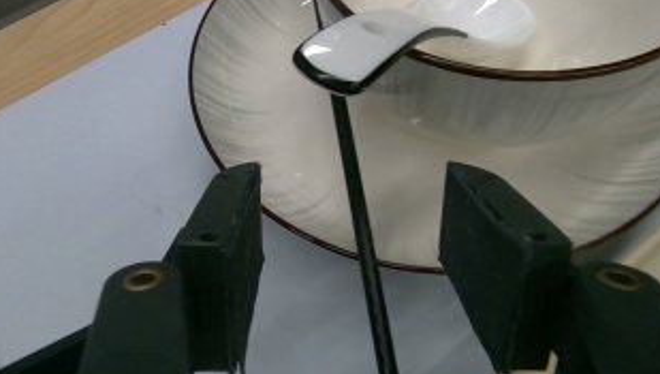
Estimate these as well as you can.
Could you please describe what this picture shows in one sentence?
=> A black two-fingered gripper is positioned over a table, with a thin dark rod between its fingers and pale, dark-rimmed dishes and a spoon beyond.
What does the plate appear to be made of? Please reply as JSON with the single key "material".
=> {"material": "ceramic"}
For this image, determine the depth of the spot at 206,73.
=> 17.5 cm or so.
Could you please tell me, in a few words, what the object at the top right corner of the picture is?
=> A white bowl with a brown rim
